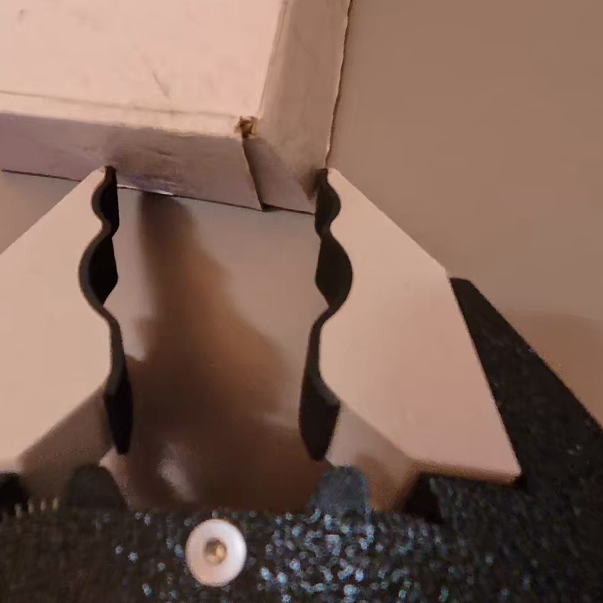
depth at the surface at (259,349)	15 cm
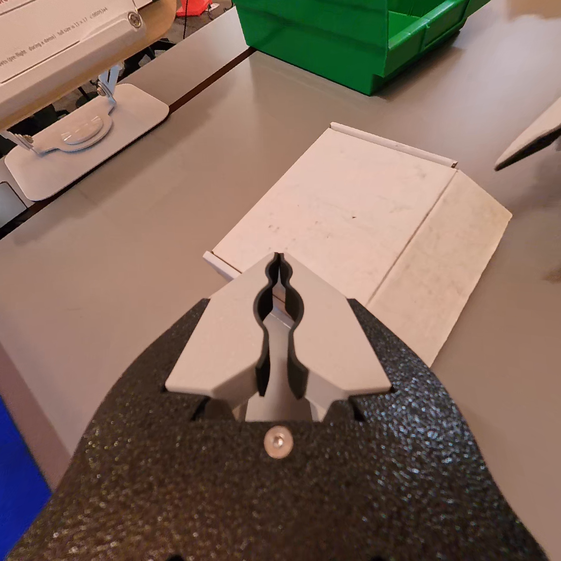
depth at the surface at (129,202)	28 cm
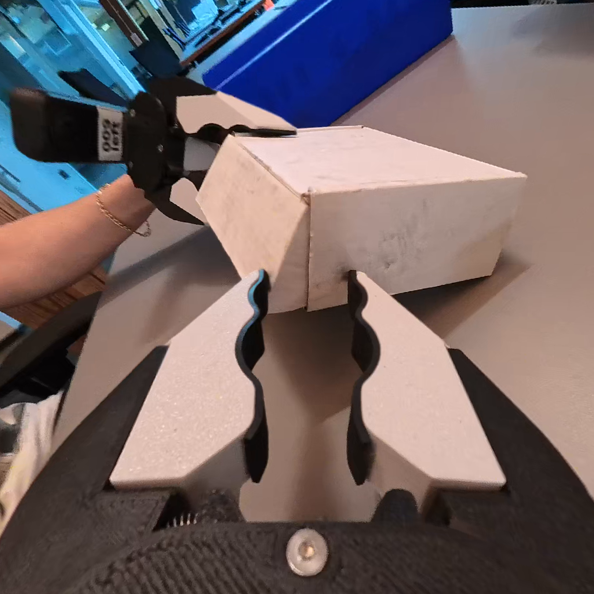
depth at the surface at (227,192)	20 cm
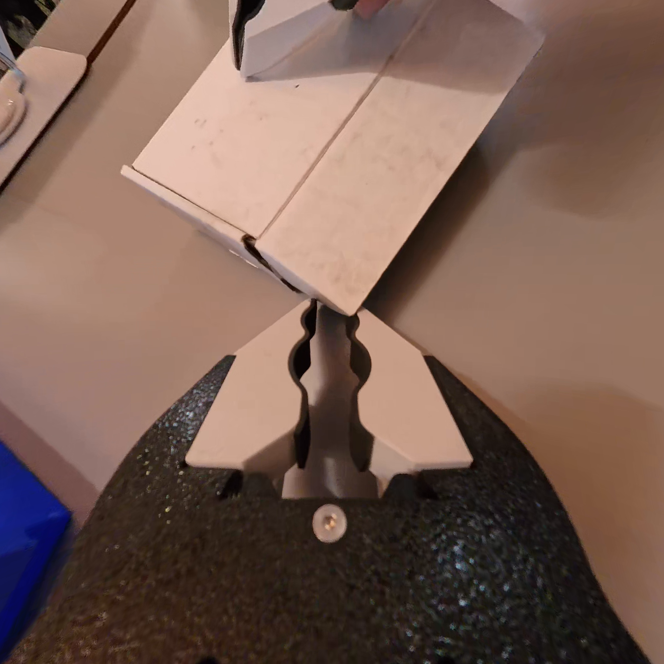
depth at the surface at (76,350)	20 cm
